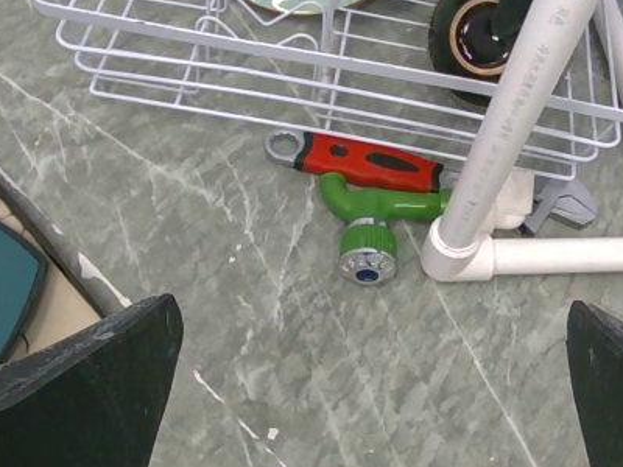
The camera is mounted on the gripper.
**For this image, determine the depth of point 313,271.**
468 mm

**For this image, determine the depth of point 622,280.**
476 mm

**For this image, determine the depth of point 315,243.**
478 mm

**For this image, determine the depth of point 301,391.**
424 mm

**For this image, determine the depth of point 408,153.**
506 mm

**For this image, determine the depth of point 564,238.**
461 mm

